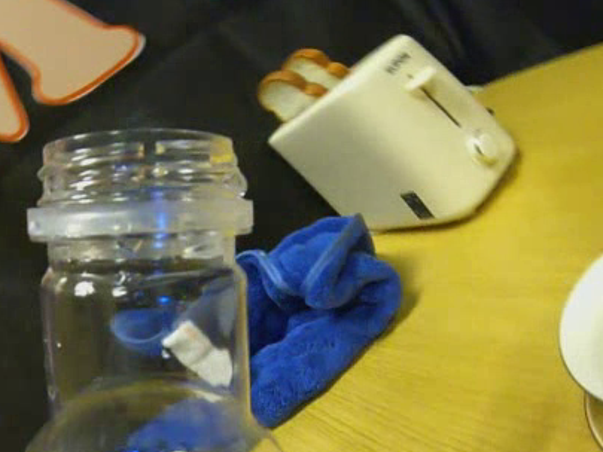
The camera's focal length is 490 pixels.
**Tell me the distance between the camera and the point at x=527, y=256.**
about 0.303 m

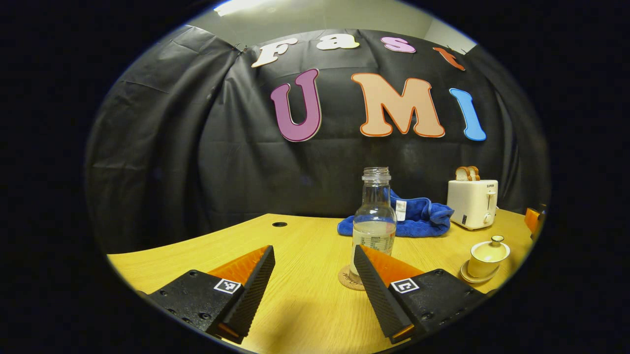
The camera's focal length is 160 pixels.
**Tell me the distance between the camera and the round cork coaster located at x=346, y=280.**
about 0.206 m

